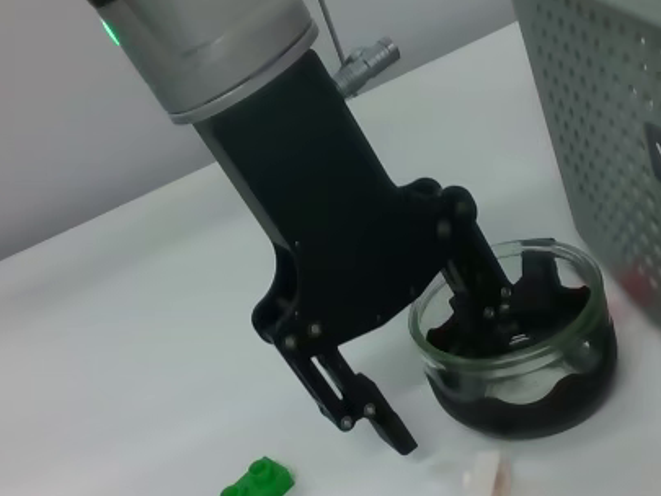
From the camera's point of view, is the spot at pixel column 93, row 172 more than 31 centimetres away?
Yes.
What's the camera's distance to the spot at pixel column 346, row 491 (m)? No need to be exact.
0.39 metres.
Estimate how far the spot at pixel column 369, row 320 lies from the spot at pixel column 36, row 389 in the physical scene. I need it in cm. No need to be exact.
26 centimetres.
